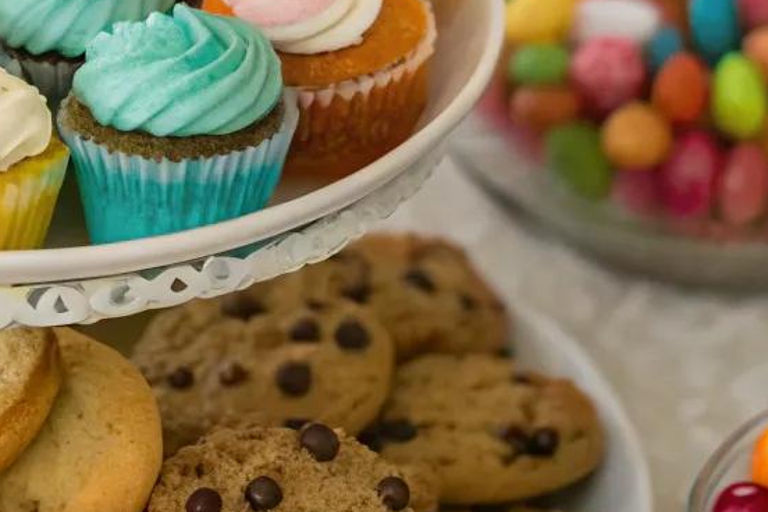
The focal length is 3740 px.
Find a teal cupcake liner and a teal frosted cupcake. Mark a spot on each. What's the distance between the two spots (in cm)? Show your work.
Teal cupcake liner: at (174, 184), depth ≈ 93.2 cm
Teal frosted cupcake: at (176, 124), depth ≈ 92.2 cm
Gap in the image plane ≈ 1.5 cm
Depth gap = 93.2 - 92.2 = 1.0 cm
Straight-line distance = √(gap in the image plane² + depth gap²) = √(1.5² + 1.0²) = 1.8 cm
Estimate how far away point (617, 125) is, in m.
1.149
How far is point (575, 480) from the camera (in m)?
1.038
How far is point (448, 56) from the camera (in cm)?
101.8
